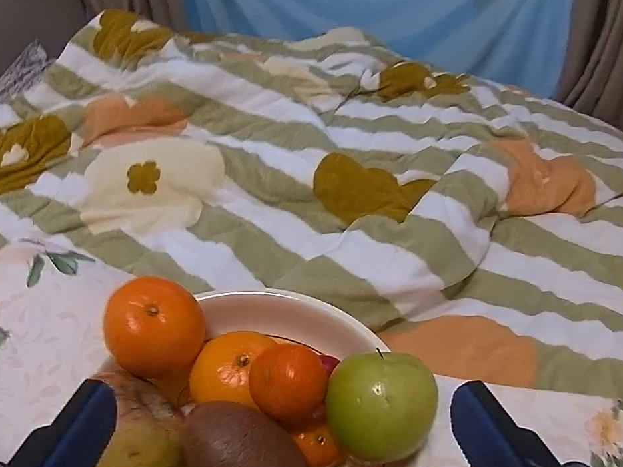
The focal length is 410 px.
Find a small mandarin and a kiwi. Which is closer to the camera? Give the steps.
Small mandarin: at (287, 381), depth ≈ 17.9 cm
Kiwi: at (245, 461), depth ≈ 15.5 cm
Compare the depths: 15.5 < 17.9
Closer to the camera: kiwi
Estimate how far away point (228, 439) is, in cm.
16.0
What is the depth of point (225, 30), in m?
1.353
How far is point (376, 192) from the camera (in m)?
0.592
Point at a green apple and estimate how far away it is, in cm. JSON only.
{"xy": [380, 405], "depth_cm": 16.7}
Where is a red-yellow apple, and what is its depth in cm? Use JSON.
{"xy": [137, 456], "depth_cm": 16.3}
